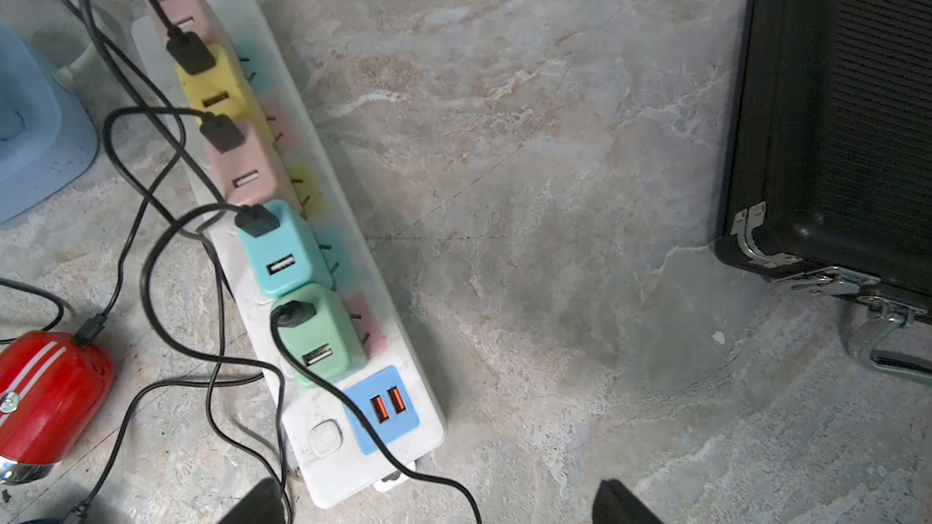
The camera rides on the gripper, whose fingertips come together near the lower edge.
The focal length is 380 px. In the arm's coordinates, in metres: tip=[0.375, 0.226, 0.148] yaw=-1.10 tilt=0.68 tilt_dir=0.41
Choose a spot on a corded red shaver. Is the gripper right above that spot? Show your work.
Corded red shaver: at (22, 416)
Where the gripper would land: (424, 434)
Error right in the picture ≈ -0.211 m
Error up in the picture ≈ 0.009 m
Picture right, in the arm's axes = (cos(yaw), sin(yaw)) = (cos(-1.10), sin(-1.10)) = (0.454, -0.891)
Picture up, in the arm's axes = (-sin(yaw), cos(yaw)) = (0.891, 0.454)
Move = error right × picture right + error up × picture up = -0.211 × (0.454, -0.891) + 0.009 × (0.891, 0.454) = (-0.088, 0.192) m
Target = tip + move = (0.375, 0.226) + (-0.088, 0.192) = (0.287, 0.418) m
Distance to move = √((-0.088)² + 0.192²) = 0.211 m
Lined up (within 0.02 m)? 0.211 ≥ 0.02, so no
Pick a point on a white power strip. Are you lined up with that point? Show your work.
White power strip: at (338, 470)
Where the gripper would land: (424, 434)
Error right in the picture ≈ -0.046 m
Error up in the picture ≈ -0.017 m
Picture right, in the arm's axes = (cos(yaw), sin(yaw)) = (cos(-1.10), sin(-1.10)) = (0.454, -0.891)
Picture up, in the arm's axes = (-sin(yaw), cos(yaw)) = (0.891, 0.454)
Move = error right × picture right + error up × picture up = -0.046 × (0.454, -0.891) + (-0.017) × (0.891, 0.454) = (-0.036, 0.033) m
Target = tip + move = (0.375, 0.226) + (-0.036, 0.033) = (0.339, 0.259) m
Distance to move = √((-0.036)² + 0.033²) = 0.049 m
Lined up (within 0.02 m)? 0.049 ≥ 0.02, so no
